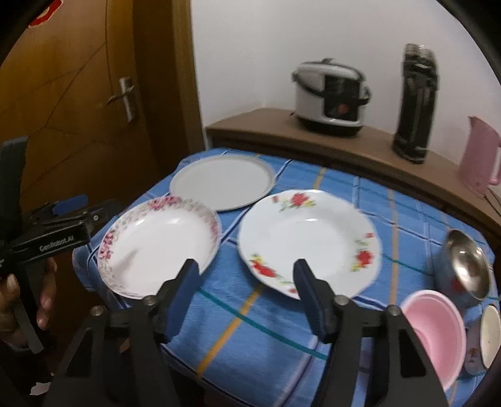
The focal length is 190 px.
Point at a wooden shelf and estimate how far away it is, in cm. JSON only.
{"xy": [344, 144], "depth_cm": 40.0}
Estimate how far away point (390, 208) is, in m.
0.277
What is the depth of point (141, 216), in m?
0.274
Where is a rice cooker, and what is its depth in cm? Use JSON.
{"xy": [332, 97], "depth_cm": 36.8}
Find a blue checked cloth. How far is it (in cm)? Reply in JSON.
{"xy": [250, 329], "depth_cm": 16.0}
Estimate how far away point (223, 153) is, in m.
0.465
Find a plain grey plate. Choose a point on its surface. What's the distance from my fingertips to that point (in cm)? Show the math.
Where the fingertips would meet: at (246, 266), depth ≈ 12.9 cm
Plain grey plate: at (222, 182), depth ≈ 36.4 cm
Forward = object depth - fingertip depth = 36.4 - 12.9 = 23.5 cm
Right of the fingertips ≈ -4.3 cm
Down from the fingertips ≈ -9.8 cm
Distance = √(forward² + right² + down²) = √(23.5² + (-4.3)² + (-9.8)²) = 25.8 cm
